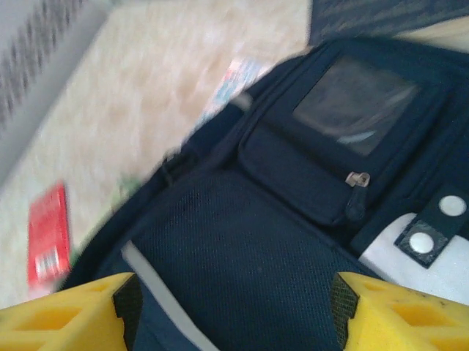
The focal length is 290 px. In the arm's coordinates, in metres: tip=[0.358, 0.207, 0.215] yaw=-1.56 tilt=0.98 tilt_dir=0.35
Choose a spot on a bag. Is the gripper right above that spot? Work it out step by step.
Bag: pixel (277, 166)
Spot straight below the gripper: (333, 305)
Error right in the image: about -0.015 m
Error up in the image: about 0.101 m
Image right, in the arm's axes = (cos(yaw), sin(yaw)) = (cos(-1.56), sin(-1.56)) = (0.011, -1.000)
Image up, in the arm's axes = (-sin(yaw), cos(yaw)) = (1.000, 0.011)
Move = error right * image right + error up * image up = -0.015 * (0.011, -1.000) + 0.101 * (1.000, 0.011) = (0.101, 0.016) m
Target = tip + move = (0.358, 0.207) + (0.101, 0.016) = (0.459, 0.223) m
Length of the move = sqrt(0.101^2 + 0.016^2) = 0.102 m
Lined up (within 0.02 m)? 0.102 >= 0.02, so no
